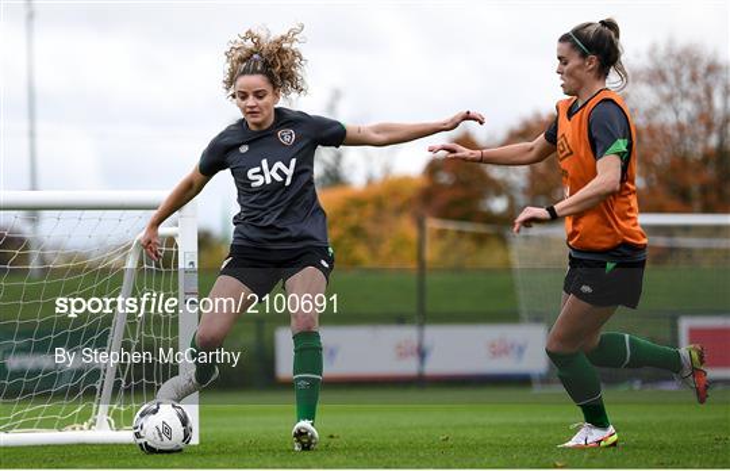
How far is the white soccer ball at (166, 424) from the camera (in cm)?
1462.5
